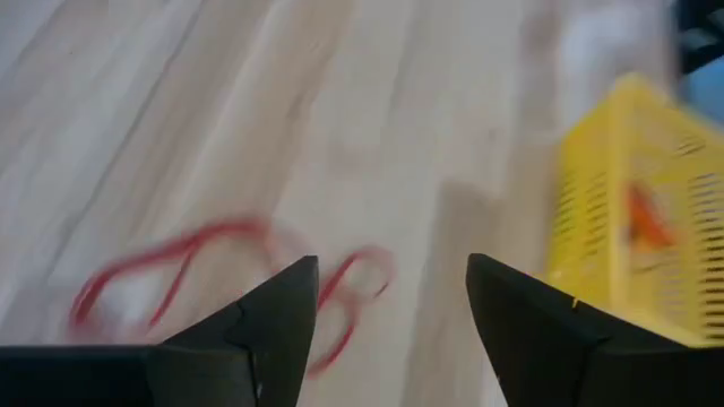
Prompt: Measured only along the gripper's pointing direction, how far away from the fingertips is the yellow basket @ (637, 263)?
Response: Roughly 121 mm.

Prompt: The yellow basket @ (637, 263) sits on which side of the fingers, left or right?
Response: Right.

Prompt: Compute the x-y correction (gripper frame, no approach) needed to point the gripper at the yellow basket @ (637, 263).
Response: 174 mm to the right, 64 mm down.

